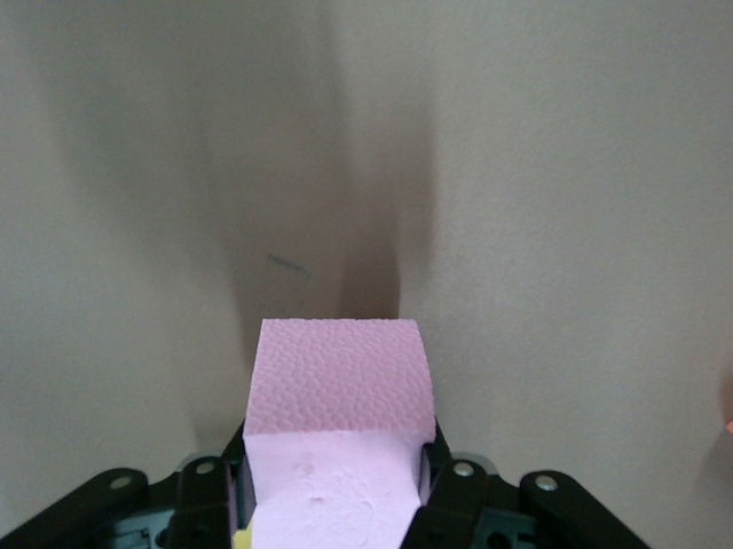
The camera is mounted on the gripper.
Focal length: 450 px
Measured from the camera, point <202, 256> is 190 mm away.
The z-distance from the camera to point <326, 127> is 171 mm.
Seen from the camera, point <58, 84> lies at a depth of 167 mm.
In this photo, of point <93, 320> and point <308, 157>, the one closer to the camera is point <308, 157>.
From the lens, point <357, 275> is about 192 mm away.
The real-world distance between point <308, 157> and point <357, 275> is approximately 53 mm.
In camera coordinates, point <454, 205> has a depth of 180 mm.
